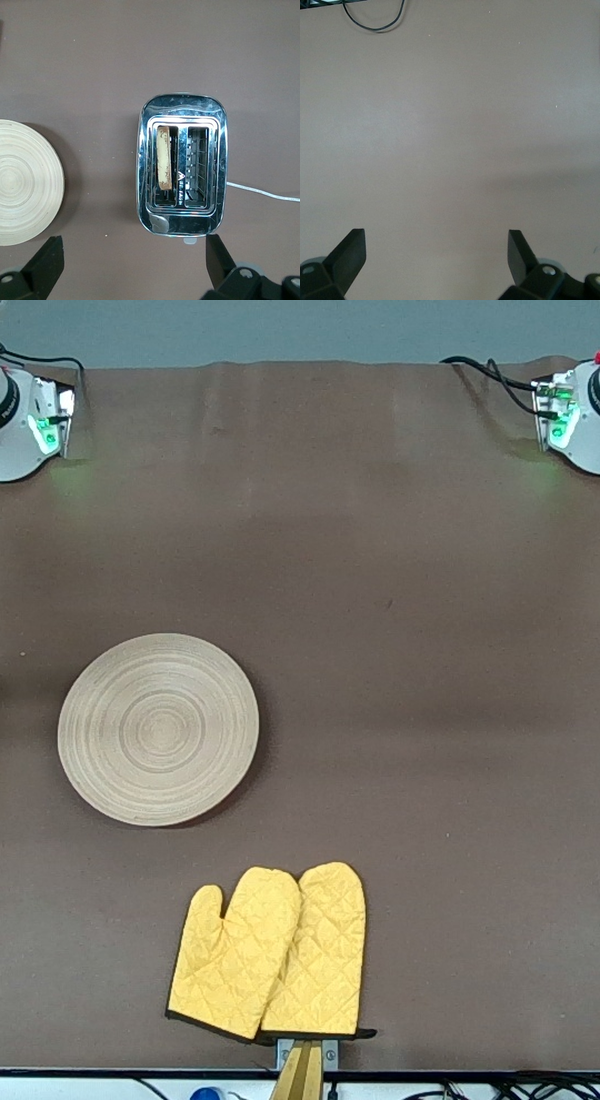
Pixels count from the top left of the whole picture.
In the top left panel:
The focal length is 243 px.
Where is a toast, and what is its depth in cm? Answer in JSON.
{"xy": [163, 166], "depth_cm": 39.7}
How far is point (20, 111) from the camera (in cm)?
60.6
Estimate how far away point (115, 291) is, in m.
0.610
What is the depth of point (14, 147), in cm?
58.3
